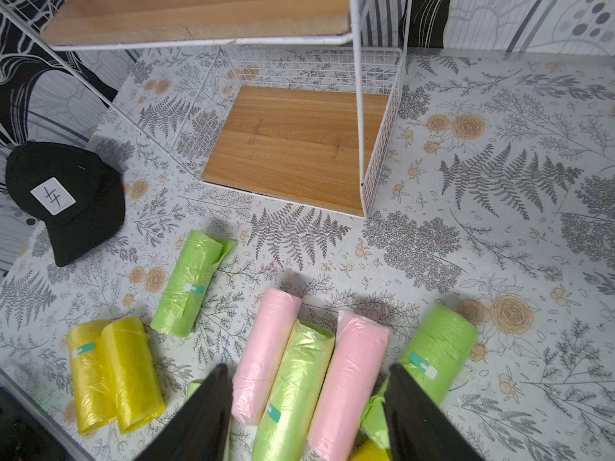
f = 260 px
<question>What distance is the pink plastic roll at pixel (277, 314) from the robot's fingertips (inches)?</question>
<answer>~8.9 in</answer>
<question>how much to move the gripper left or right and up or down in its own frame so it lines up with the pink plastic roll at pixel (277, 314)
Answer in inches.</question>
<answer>1.6 in left and 5.4 in down</answer>
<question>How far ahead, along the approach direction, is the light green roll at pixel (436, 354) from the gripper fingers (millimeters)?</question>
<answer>~117 mm</answer>
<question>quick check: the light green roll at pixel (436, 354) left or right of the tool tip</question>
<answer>Right</answer>
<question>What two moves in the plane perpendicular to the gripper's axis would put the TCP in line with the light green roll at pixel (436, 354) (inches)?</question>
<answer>5.0 in right and 5.1 in down</answer>
